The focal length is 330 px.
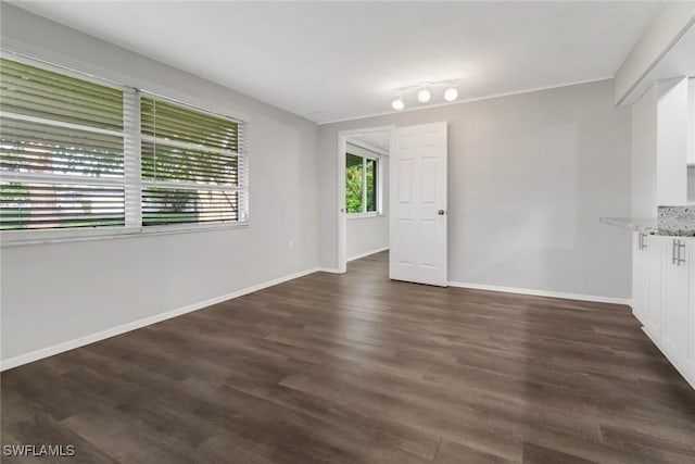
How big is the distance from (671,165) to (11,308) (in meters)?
5.11

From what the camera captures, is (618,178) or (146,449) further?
(618,178)

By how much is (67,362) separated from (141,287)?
82 cm

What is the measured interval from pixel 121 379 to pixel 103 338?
0.88m

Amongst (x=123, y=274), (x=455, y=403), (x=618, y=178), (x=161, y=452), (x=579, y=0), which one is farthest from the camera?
(x=618, y=178)

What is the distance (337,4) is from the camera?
2281 mm

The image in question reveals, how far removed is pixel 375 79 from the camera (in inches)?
143

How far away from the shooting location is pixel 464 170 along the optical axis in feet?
14.4

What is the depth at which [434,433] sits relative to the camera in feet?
5.23

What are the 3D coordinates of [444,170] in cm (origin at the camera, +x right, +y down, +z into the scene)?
(128, -82, 439)

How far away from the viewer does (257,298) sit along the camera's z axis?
13.2ft

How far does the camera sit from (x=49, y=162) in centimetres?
249

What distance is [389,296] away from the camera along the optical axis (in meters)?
4.07

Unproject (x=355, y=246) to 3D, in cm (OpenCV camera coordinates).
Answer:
(17, 30, 713)

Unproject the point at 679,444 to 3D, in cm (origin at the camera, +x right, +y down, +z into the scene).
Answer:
(149, 96, 150)

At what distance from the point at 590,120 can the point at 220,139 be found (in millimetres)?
4158

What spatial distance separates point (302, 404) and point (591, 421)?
1.48 meters

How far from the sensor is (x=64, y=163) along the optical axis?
256 centimetres

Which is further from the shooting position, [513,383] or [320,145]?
[320,145]

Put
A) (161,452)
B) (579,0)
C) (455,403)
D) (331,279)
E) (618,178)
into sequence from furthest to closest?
(331,279) > (618,178) > (579,0) > (455,403) > (161,452)

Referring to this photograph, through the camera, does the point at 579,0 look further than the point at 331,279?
No

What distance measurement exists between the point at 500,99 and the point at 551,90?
1.77 ft

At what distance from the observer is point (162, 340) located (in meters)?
2.74
